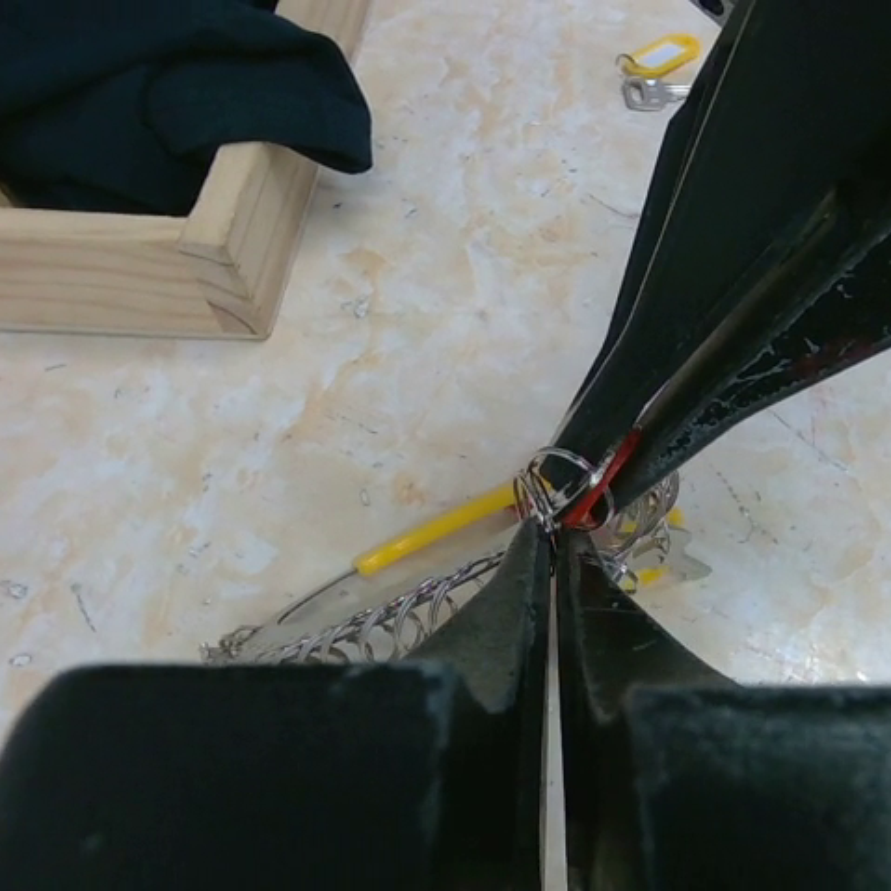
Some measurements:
Gripper yanks the silver key seen at (644, 93) sideways, camera view: which way does it go, right or left? Format: JSON Answer: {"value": "left"}
Would cropping away the right half of the photo leave the silver key seen at (644, 93) in it? Format: JSON Answer: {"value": "no"}
